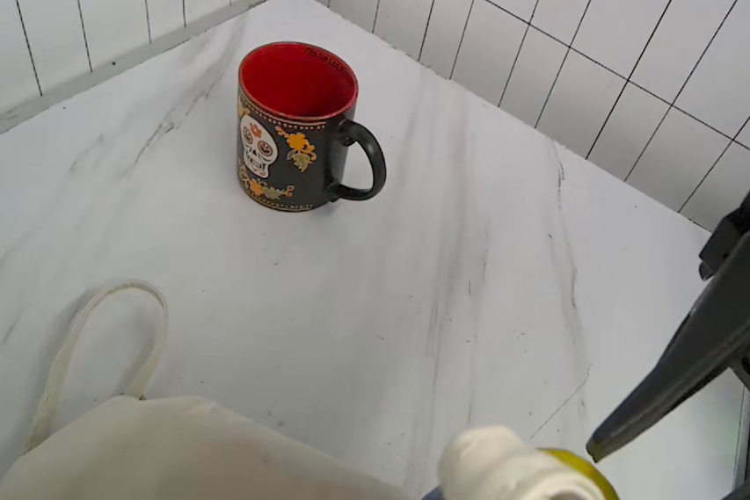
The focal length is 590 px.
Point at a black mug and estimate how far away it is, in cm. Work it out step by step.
Pixel: (302, 128)
Edges: (312, 45), (312, 208)
Size in the image = 208 - 45 = 163 px
Actual size ≈ 14.3 cm
Depth = focal length * actual size / size in the image = 590 * 14.3 / 163 = 51.8 cm
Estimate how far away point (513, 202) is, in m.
0.652
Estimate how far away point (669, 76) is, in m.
0.687
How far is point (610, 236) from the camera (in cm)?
65.8
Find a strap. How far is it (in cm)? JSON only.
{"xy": [126, 286], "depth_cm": 45.8}
